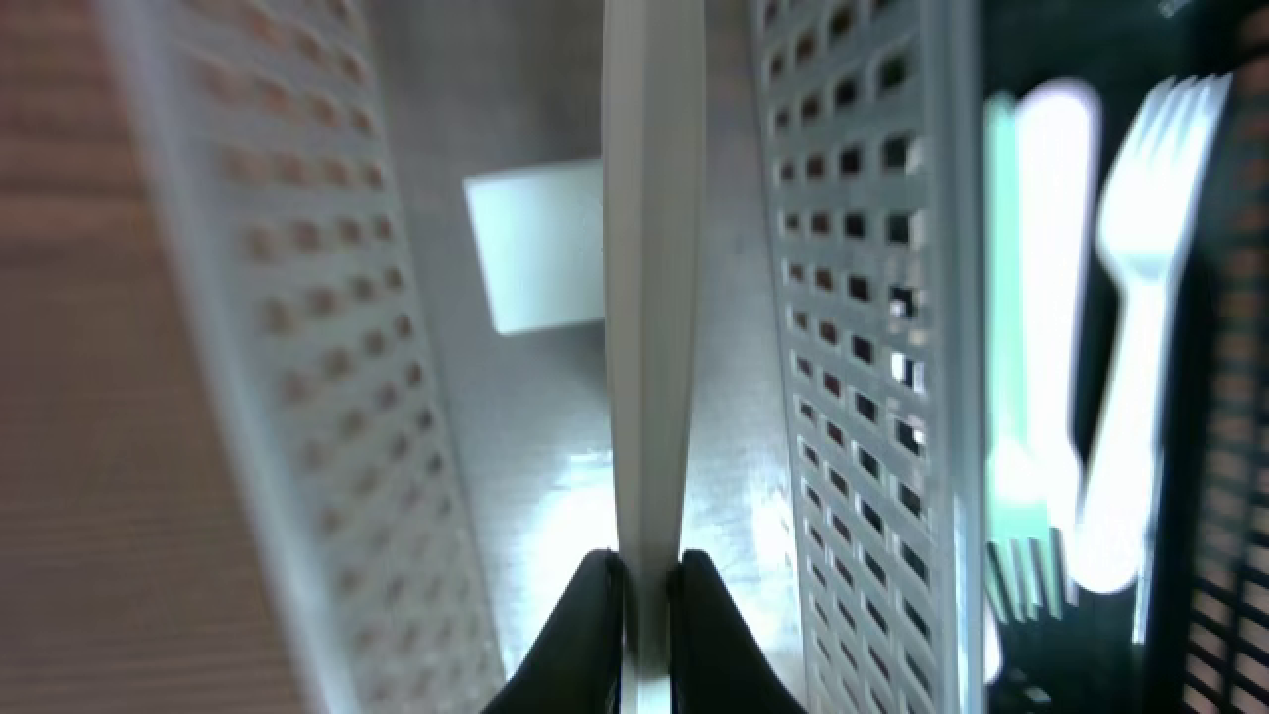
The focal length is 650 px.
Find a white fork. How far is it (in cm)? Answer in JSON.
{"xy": [1156, 171], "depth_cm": 18.0}
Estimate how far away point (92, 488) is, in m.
0.198
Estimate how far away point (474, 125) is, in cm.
18.0
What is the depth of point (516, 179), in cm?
18.3
